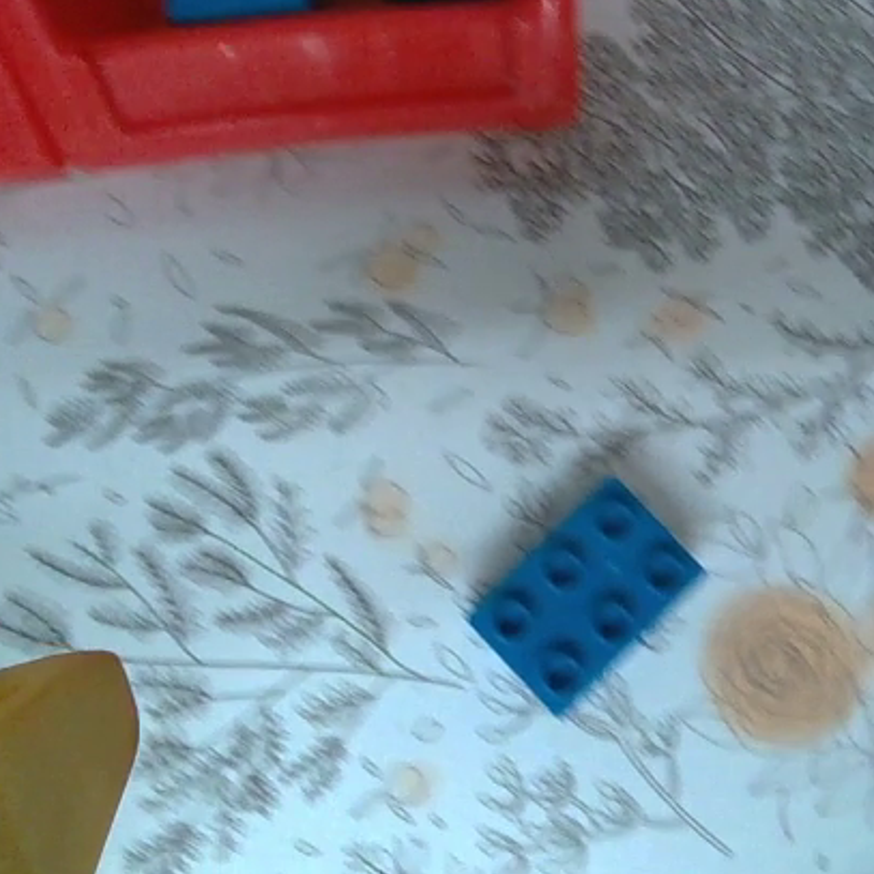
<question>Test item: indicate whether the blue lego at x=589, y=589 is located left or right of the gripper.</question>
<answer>right</answer>
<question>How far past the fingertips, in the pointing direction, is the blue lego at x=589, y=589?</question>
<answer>8.3 cm</answer>
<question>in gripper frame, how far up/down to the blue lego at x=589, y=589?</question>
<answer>down 5.5 cm</answer>
